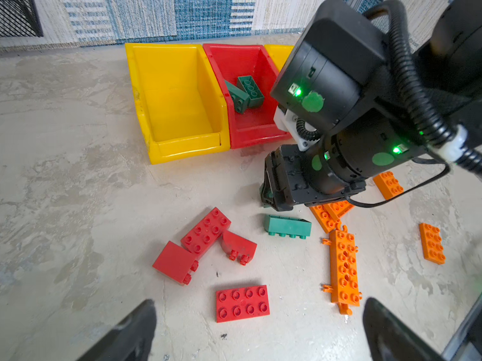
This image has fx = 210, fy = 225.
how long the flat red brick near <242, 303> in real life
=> ~2.5 inches
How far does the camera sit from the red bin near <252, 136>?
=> ~14.2 inches
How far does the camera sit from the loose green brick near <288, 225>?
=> ~12.3 inches
